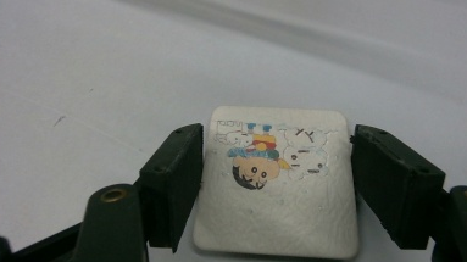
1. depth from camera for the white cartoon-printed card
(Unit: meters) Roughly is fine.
0.09 m
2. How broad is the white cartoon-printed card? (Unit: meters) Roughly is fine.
0.05 m
